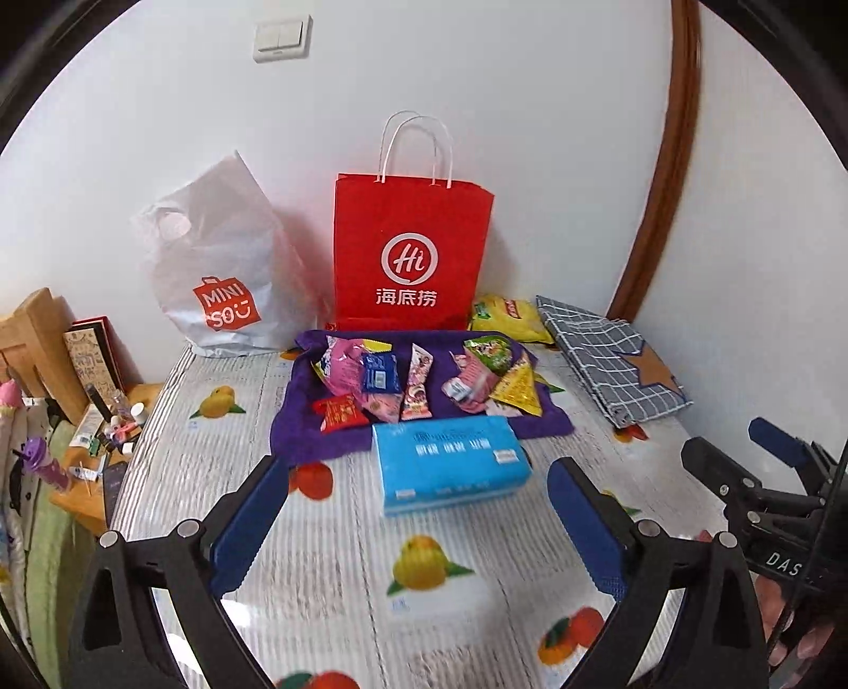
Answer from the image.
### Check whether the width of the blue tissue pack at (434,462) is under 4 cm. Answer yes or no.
no

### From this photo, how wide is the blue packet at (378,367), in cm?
roughly 4.4 cm

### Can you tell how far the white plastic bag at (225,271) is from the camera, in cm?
roughly 36.9 cm

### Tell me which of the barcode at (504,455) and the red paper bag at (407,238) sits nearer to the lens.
the barcode

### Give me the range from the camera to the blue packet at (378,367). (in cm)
roughly 41.9 cm

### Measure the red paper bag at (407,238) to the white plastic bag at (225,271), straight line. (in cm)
roughly 26.3 cm

